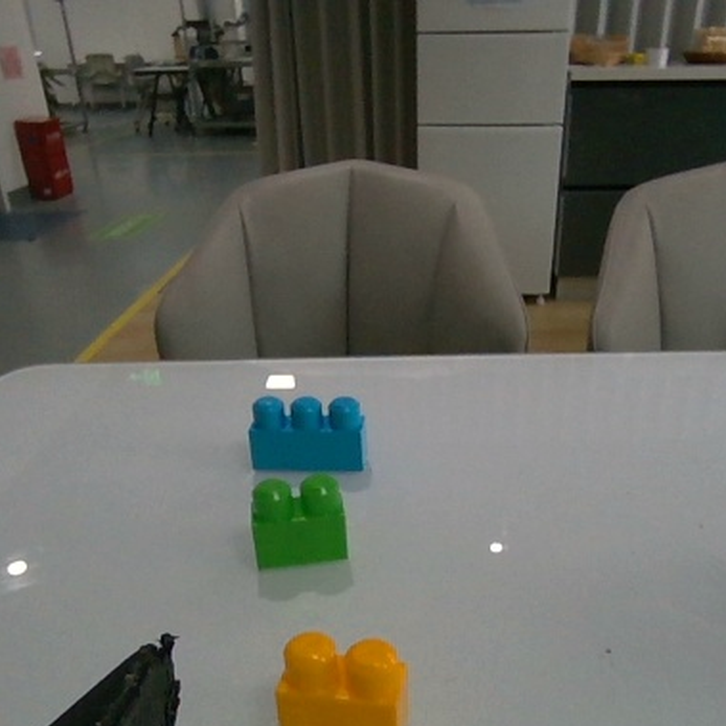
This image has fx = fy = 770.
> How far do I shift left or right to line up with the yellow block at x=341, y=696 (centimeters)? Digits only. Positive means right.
-3.6
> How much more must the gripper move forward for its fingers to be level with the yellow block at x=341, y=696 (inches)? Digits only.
7.8
